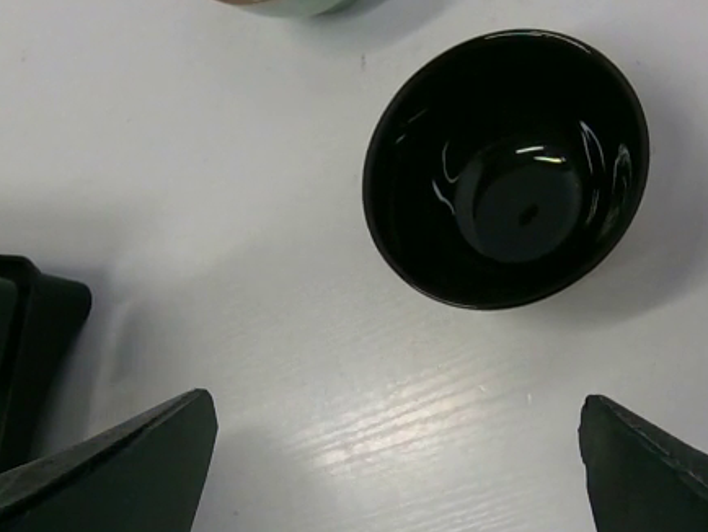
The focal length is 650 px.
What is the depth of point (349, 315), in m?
0.33
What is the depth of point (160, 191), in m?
0.39
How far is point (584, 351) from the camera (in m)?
0.28
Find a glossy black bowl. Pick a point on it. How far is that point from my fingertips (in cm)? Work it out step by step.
Where the fingertips would meet: at (393, 410), depth: about 14.9 cm
Glossy black bowl: at (506, 170), depth: about 28.9 cm
Forward = object depth - fingertip depth = 28.9 - 14.9 = 14.0 cm
Right of the fingertips: about 4.6 cm
Down from the fingertips: about -9.0 cm
Distance = sqrt(forward^2 + right^2 + down^2) = sqrt(14.0^2 + 4.6^2 + (-9.0)^2) = 17.3 cm
